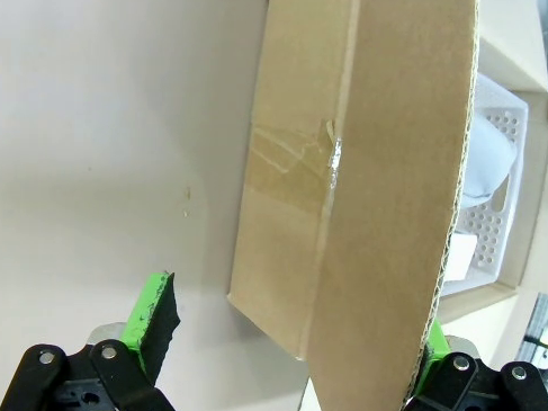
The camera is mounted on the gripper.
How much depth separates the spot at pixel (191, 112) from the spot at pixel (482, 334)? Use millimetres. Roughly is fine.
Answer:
Around 114 mm.
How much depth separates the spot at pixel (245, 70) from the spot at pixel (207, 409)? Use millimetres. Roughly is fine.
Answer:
Around 46 mm.
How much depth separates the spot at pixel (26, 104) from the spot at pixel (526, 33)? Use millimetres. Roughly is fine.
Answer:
Around 153 mm.
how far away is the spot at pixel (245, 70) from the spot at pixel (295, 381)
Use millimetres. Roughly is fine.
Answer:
Around 305 mm.
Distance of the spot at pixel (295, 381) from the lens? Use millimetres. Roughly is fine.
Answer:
Around 398 mm.
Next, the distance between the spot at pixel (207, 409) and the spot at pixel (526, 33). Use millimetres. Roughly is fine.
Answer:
Around 517 mm.
